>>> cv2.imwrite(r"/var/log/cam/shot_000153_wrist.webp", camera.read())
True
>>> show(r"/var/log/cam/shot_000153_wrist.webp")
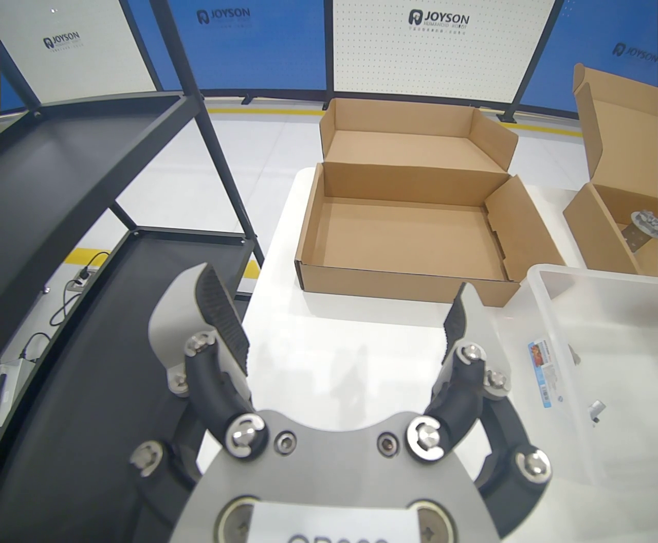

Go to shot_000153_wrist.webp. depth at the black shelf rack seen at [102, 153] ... 0.328 m.
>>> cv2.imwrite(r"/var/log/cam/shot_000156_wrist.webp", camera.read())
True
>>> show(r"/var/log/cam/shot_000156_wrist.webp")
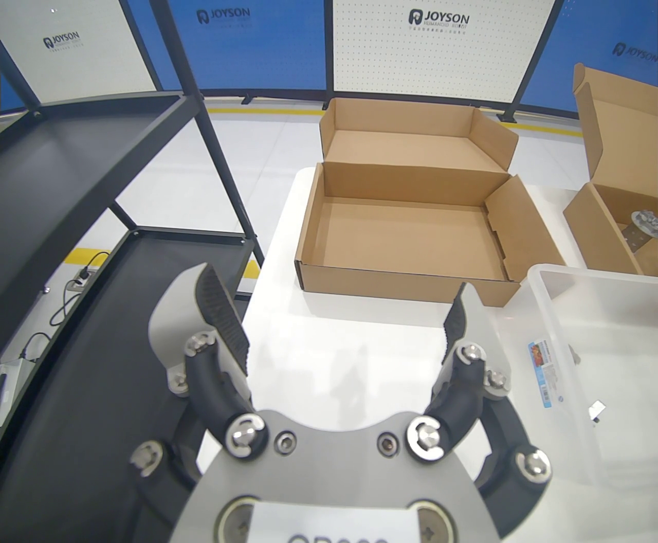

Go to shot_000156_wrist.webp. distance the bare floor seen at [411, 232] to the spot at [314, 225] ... 0.161 m.
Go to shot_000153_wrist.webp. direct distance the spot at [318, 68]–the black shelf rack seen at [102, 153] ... 1.884 m.
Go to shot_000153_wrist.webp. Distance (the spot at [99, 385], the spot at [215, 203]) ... 1.054 m.
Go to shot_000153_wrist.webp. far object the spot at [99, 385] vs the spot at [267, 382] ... The spot at [99, 385].
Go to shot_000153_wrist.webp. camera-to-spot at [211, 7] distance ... 1.429 m.
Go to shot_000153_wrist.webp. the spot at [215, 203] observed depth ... 1.330 m.
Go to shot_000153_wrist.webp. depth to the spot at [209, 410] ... 0.070 m.
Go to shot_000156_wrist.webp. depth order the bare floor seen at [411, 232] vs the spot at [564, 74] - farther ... The spot at [564, 74].
